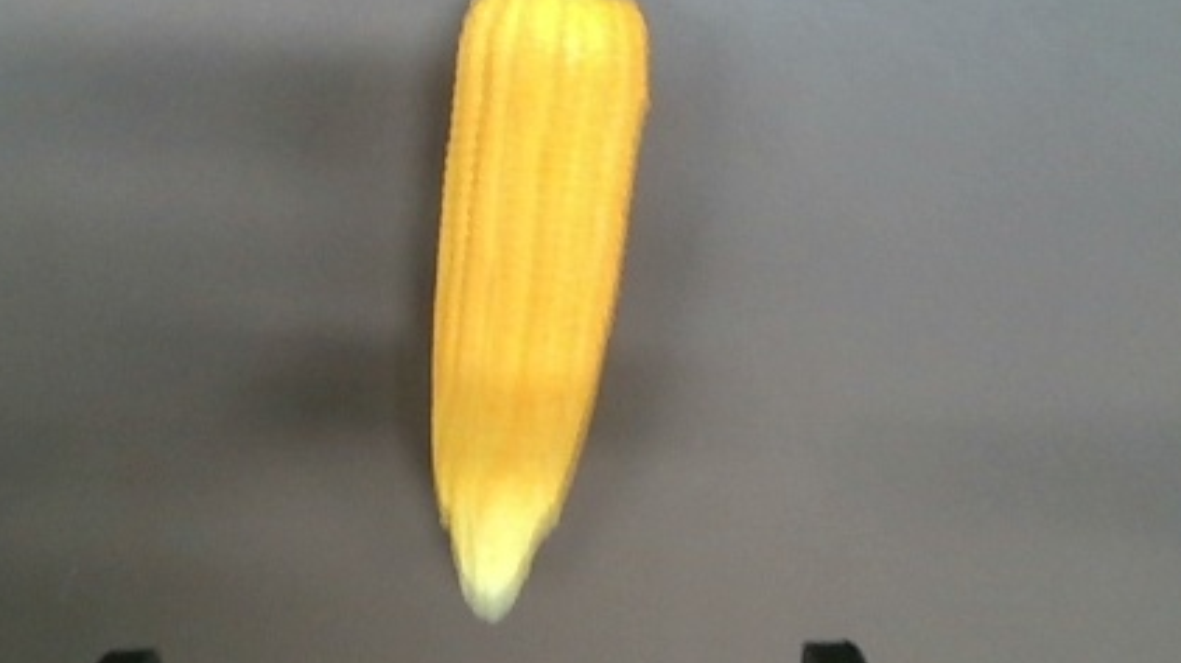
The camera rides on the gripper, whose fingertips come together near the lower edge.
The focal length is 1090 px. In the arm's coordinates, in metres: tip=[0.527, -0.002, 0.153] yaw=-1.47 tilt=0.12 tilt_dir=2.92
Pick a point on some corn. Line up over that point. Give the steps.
Corn: pixel (555, 51)
Going straight down, the gripper lands at: (527, 400)
Offset right in the image ≈ 0.008 m
Offset up in the image ≈ 0.087 m
Image right, in the arm's axes = (cos(yaw), sin(yaw)) = (cos(-1.47), sin(-1.47)) = (0.101, -0.995)
Image up, in the arm's axes = (-sin(yaw), cos(yaw)) = (0.995, 0.101)
Move = offset right · image right + offset up · image up = 0.008 · (0.101, -0.995) + 0.087 · (0.995, 0.101) = (0.087, 0.001) m
Target = tip + move = (0.527, -0.002) + (0.087, 0.001) = (0.614, -0.001) m
Length of the move = √(0.087² + 0.001²) = 0.087 m
Lined up already (within 0.02 m)? 0.087 ≥ 0.02, so no
